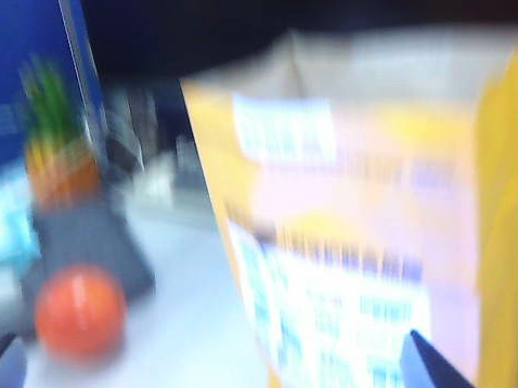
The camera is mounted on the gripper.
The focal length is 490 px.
Operator: which one closer to gripper, the bag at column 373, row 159 or the glossy reddish-orange orange? Answer in a sentence.
Robot: It's the bag that's closer.
